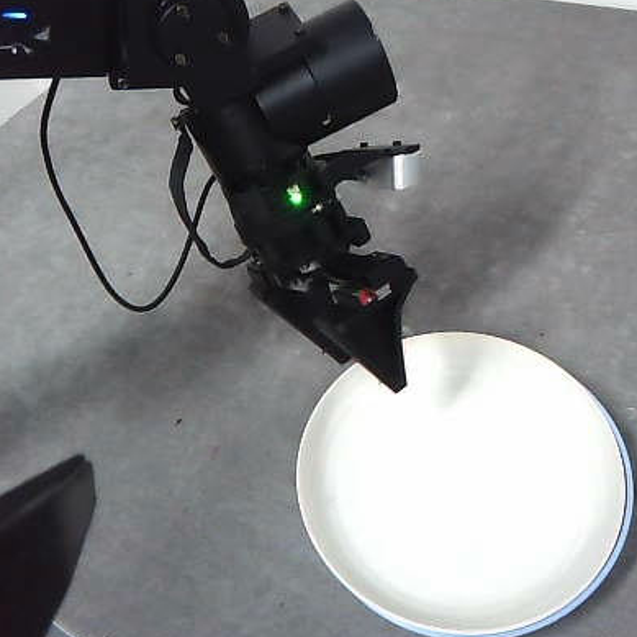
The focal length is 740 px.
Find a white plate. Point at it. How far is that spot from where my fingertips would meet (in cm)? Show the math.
Where the fingertips would meet: pixel (371, 477), depth ≈ 12.3 cm
White plate: pixel (469, 485), depth ≈ 48.3 cm
Ahead = object depth - fingertip depth = 48.3 - 12.3 = 36.0 cm
Right of the fingertips ≈ 6.7 cm
Down from the fingertips ≈ 9.2 cm
Straight-line distance = sqrt(ahead^2 + right^2 + down^2) = sqrt(36.0^2 + 6.7^2 + 9.2^2) = 37.8 cm
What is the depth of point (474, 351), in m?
0.532
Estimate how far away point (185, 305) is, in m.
0.630
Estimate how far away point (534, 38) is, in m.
0.793
